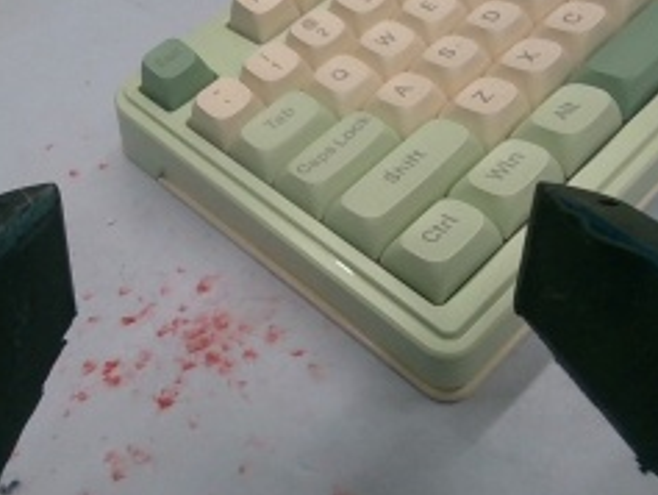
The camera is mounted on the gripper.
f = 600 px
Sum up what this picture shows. The picture shows part of a green and cream keyboard on a pale surface with red bits scattered next to it, seen between two dark gripper fingers.
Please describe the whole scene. A corner of a pale green keyboard with green and cream keys rests on a light, whitish surface. Small red crumbs or flecks are scattered on the surface beside it. Two dark gripper fingers show at the left and right edges.
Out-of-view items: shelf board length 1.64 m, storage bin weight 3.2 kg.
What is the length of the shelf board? The shelf board is 1.64 m long.
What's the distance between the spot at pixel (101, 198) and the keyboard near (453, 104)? 12.3 centimeters.
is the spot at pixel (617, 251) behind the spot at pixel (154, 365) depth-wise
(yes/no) No.
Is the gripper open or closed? Open
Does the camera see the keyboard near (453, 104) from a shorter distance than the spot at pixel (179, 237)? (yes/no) Yes.
